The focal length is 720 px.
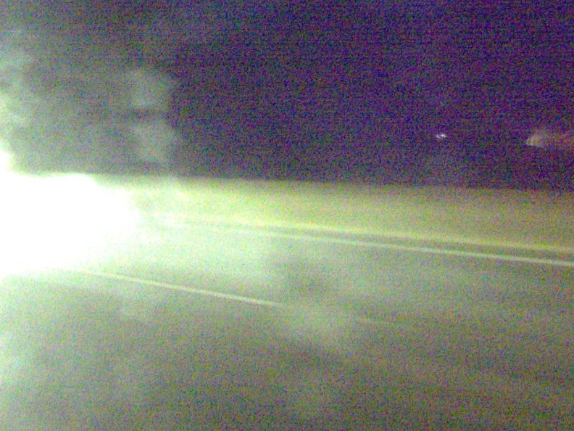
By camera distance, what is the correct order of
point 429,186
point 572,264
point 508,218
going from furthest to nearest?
point 429,186 > point 508,218 > point 572,264

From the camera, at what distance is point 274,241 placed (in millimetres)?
11499

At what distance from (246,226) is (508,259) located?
497 cm

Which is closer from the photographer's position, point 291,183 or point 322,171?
point 291,183

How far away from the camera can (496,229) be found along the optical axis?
431 inches

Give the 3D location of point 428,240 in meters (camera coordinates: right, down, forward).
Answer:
(2.10, 0.34, 11.43)

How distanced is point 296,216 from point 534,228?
3907mm

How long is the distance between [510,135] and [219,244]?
38.2m

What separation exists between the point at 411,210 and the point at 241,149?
354 centimetres

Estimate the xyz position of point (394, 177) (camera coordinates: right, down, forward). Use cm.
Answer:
(170, -61, 1196)

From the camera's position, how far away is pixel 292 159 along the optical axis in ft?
42.8

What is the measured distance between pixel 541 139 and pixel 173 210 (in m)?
37.8

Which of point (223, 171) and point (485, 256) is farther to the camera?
point (223, 171)

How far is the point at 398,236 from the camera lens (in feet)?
38.2

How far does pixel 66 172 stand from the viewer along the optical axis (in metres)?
16.4

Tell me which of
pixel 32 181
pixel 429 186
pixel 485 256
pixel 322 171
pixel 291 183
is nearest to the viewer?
pixel 485 256

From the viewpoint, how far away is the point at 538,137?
157ft

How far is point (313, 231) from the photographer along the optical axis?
37.8ft

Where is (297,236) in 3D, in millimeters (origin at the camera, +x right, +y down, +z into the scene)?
(136, 300, 11557)

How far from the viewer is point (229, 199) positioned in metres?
13.8

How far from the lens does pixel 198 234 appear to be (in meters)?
13.9

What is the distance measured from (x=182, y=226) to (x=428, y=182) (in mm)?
4646

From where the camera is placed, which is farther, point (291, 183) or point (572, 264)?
point (291, 183)
